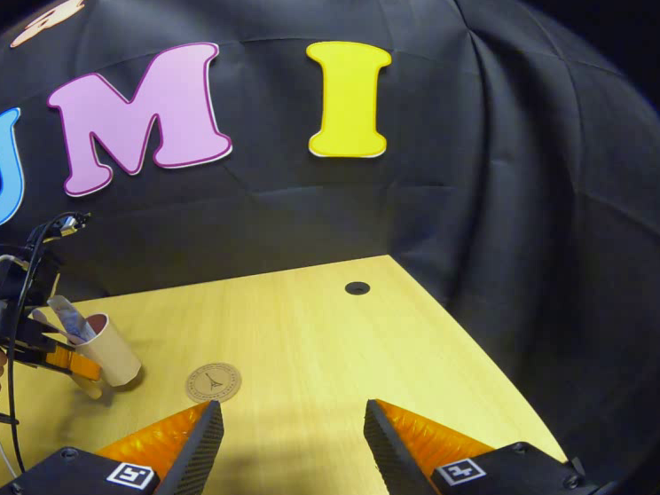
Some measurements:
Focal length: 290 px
The coaster at pixel 213,383 or the cup at pixel 115,354, farther from camera?
1) the cup 2) the coaster
2) the coaster
If I drew a straight line from pixel 455,349 to the cup at pixel 115,354, how long would it be?
1) 18 cm 2) 30 cm 3) 50 cm 4) 84 cm
3) 50 cm
Which one's nearer, pixel 92,232 or pixel 381,260?
1) pixel 92,232 2) pixel 381,260
1) pixel 92,232
Say whether pixel 182,248 sits closer to the lens than pixel 455,349 does.
1) Yes 2) No
2) No
delta depth pixel 213,216 vs pixel 129,351?
1) 25 cm 2) 17 cm
1) 25 cm
Please determine how far apart the coaster at pixel 213,383 and pixel 129,351 are.
1) 14 cm 2) 9 cm 3) 21 cm
1) 14 cm
